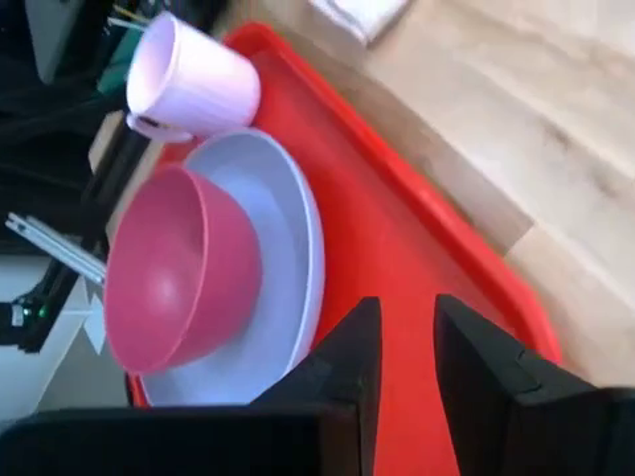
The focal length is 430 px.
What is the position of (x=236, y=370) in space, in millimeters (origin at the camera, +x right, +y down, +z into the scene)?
(-64, 107, 353)

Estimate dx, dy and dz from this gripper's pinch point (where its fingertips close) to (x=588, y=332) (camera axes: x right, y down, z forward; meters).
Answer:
(0.103, 0.025, 0.079)

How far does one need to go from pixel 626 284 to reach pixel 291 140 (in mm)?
270

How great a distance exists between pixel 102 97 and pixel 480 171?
0.478 meters

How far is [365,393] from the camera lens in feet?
0.216

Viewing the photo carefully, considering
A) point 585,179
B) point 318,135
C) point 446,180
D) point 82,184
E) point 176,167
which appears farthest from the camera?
point 82,184

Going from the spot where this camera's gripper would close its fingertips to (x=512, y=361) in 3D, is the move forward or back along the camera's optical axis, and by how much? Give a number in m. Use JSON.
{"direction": "back", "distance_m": 0.042}

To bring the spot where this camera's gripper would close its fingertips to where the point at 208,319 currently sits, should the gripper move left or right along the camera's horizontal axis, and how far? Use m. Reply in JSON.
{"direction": "left", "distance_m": 0.089}

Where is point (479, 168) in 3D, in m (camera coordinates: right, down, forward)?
(0.094, -0.040, 0.241)

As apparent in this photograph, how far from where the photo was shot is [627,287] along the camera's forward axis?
0.177m

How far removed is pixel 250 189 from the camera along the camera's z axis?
38.4 centimetres

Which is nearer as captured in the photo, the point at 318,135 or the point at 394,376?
the point at 394,376

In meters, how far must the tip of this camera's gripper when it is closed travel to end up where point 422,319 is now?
0.150

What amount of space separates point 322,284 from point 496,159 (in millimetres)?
132

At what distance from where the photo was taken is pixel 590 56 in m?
0.205

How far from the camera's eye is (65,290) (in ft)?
2.281

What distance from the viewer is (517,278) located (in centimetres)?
19.6

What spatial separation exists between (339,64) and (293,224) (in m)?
0.136

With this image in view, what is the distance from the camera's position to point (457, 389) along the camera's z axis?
8.0 cm

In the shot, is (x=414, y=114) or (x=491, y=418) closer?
(x=491, y=418)

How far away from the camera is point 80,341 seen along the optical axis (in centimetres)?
310.0

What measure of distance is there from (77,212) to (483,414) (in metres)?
0.667

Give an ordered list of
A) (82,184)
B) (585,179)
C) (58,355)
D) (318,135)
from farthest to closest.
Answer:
(58,355)
(82,184)
(318,135)
(585,179)

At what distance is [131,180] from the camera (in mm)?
614

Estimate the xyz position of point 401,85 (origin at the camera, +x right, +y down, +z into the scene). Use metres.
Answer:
(0.059, -0.107, 0.295)

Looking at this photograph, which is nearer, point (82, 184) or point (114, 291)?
point (114, 291)

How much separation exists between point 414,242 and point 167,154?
1.185ft
